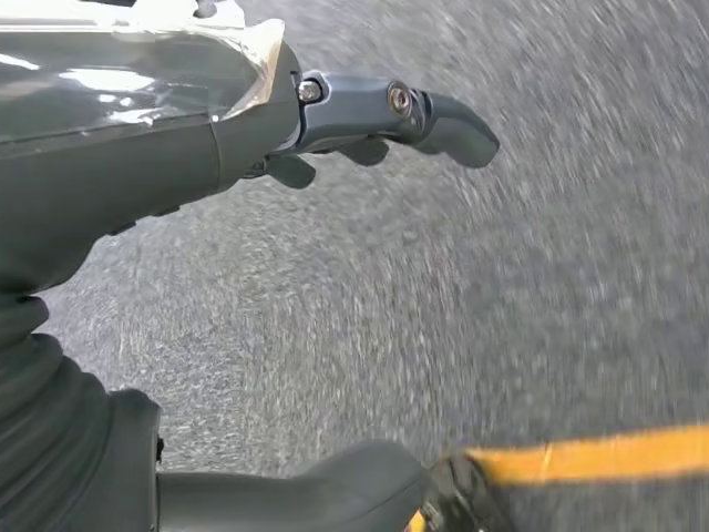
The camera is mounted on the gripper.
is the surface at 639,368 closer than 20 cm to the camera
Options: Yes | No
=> No
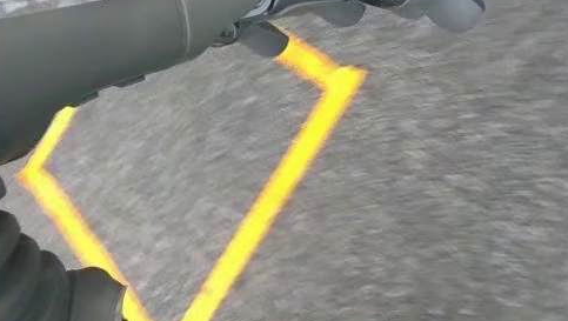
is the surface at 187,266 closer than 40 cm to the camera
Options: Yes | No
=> No
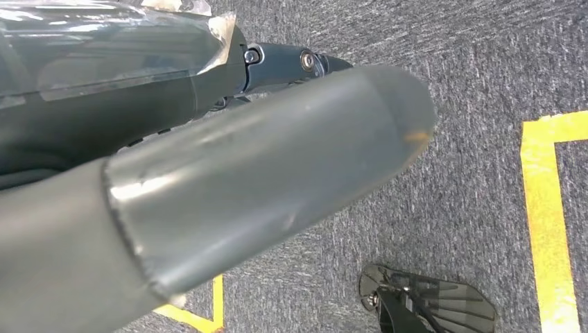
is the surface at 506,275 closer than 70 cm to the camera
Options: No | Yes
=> Yes
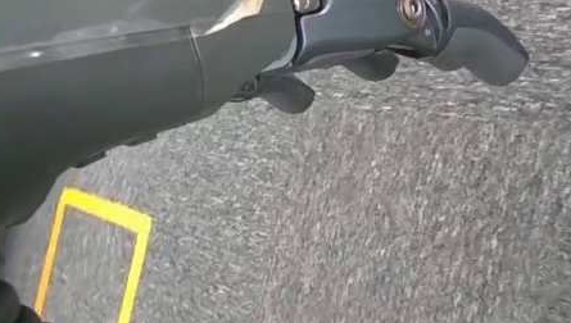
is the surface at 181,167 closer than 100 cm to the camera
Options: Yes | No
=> Yes
